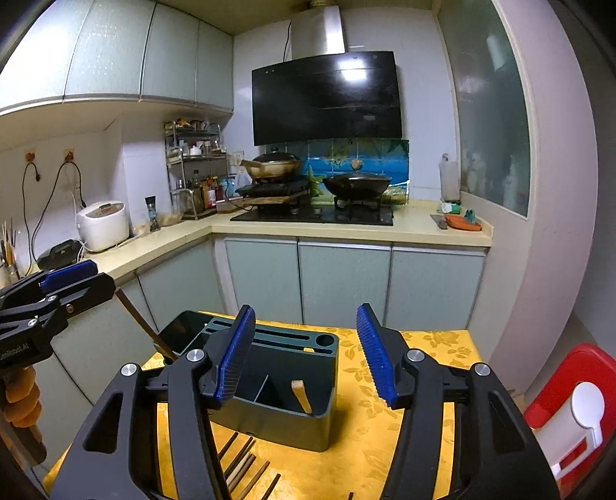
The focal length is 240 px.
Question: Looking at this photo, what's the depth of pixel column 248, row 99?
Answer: I'd estimate 1303 mm.

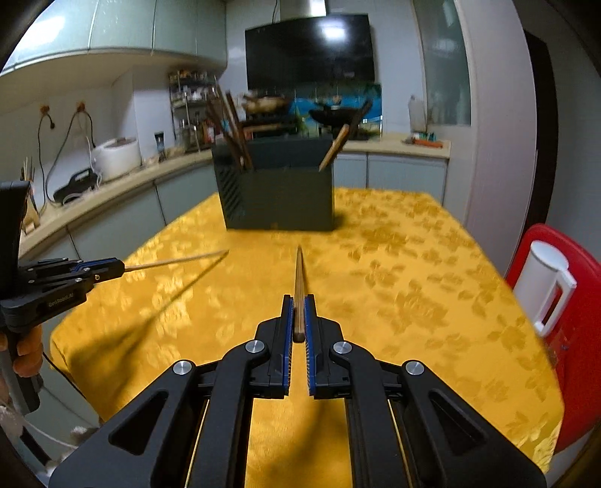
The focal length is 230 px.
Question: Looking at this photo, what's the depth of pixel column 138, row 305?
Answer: I'd estimate 254 mm.

